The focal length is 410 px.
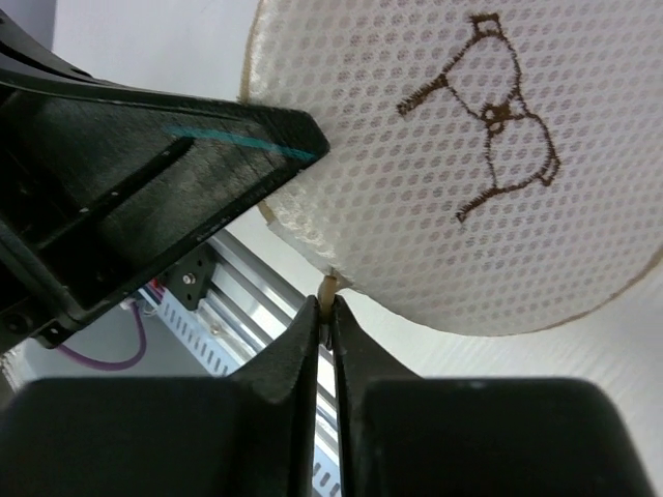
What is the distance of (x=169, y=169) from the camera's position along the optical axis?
108 millimetres

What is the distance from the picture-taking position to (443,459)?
1.19 inches

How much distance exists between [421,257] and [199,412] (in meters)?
0.109

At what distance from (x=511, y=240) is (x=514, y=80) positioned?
0.052 meters

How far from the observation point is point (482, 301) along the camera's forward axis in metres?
0.143

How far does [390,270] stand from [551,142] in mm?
68

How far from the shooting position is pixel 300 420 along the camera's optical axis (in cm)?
8.2

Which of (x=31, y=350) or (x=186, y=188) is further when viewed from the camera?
(x=31, y=350)

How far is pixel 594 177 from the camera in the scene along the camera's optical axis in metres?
0.139

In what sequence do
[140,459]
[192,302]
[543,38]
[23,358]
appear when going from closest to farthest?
[140,459], [543,38], [192,302], [23,358]

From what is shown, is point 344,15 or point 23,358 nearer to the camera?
point 344,15

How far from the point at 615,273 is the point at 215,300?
31.2 centimetres

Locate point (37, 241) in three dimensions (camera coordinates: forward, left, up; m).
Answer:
(0.104, 0.076, 0.002)

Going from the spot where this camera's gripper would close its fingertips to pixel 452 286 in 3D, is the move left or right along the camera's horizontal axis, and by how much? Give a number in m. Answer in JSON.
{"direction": "right", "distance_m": 0.044}

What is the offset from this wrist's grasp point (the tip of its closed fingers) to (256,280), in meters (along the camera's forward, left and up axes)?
(0.192, 0.060, -0.005)

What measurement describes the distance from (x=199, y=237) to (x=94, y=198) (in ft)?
0.101

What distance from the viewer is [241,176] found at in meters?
0.107

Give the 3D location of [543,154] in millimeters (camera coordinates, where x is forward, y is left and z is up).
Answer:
(132, -70, 31)

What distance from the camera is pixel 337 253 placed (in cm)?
12.5

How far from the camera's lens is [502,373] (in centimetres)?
23.4

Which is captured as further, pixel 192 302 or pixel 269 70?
pixel 192 302

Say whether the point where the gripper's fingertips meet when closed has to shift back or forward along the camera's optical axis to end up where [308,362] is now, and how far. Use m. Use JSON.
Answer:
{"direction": "back", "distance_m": 0.052}

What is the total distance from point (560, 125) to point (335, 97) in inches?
3.04

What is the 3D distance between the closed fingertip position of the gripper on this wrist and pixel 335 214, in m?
0.043

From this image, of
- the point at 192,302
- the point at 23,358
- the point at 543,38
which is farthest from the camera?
the point at 23,358

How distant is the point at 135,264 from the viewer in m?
0.115

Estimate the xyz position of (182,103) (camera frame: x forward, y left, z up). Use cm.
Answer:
(10.2, 3.7, 3.7)
